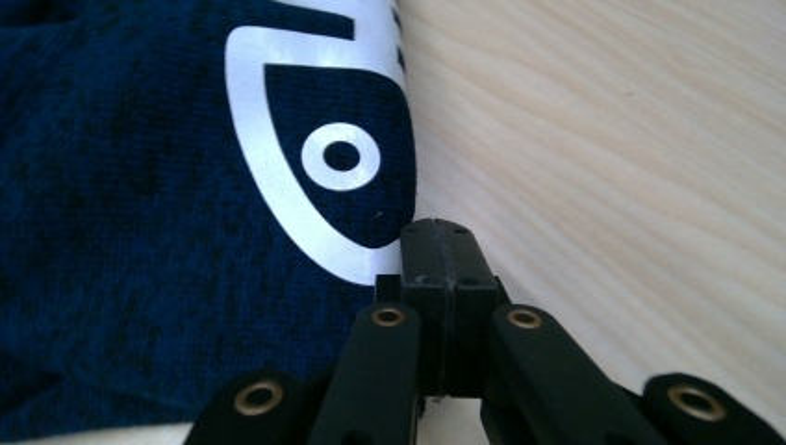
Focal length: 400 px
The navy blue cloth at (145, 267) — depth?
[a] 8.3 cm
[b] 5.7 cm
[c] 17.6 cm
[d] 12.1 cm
[d] 12.1 cm
